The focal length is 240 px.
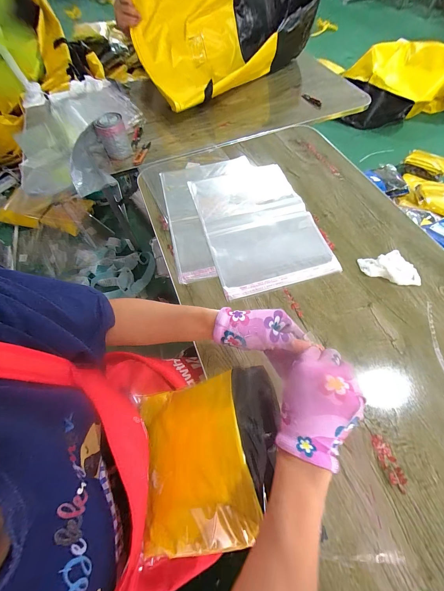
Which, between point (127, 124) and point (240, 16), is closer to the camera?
point (127, 124)

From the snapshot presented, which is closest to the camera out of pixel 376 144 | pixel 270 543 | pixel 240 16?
pixel 270 543

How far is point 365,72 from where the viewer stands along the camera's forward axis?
1480 millimetres

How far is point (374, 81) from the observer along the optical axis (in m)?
1.49

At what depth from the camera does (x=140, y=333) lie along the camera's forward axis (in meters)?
0.37

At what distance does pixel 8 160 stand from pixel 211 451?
1680 mm

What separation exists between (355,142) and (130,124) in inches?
56.78

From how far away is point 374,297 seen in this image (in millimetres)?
497

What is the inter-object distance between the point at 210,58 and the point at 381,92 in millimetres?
1166

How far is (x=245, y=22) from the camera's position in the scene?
100.3 cm

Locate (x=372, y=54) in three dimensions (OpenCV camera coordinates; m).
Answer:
(0.938, -1.500, 1.487)

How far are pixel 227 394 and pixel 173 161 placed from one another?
69.9 centimetres

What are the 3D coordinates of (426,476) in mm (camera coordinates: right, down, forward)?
(304, 270, 351)

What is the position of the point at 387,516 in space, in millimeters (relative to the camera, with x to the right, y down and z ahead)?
(234, 313, 333)

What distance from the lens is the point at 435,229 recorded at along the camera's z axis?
0.80m

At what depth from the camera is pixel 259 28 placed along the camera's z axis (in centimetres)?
105.9

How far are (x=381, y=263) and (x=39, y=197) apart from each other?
3.082 feet

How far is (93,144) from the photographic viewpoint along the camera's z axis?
761mm

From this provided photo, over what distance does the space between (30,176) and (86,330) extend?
2.180 feet

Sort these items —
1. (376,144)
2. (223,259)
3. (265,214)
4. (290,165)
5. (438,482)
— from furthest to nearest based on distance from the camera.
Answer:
(376,144)
(290,165)
(265,214)
(223,259)
(438,482)

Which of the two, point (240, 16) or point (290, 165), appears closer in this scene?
point (290, 165)

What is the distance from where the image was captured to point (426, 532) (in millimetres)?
325
